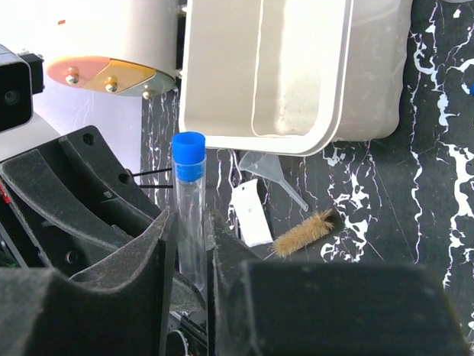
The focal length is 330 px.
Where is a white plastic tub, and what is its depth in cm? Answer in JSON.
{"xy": [295, 52], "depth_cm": 43.6}
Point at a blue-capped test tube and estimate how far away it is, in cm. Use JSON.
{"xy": [188, 141], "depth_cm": 12.6}
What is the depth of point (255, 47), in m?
0.436
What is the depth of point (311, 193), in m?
0.414
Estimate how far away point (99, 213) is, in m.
0.193
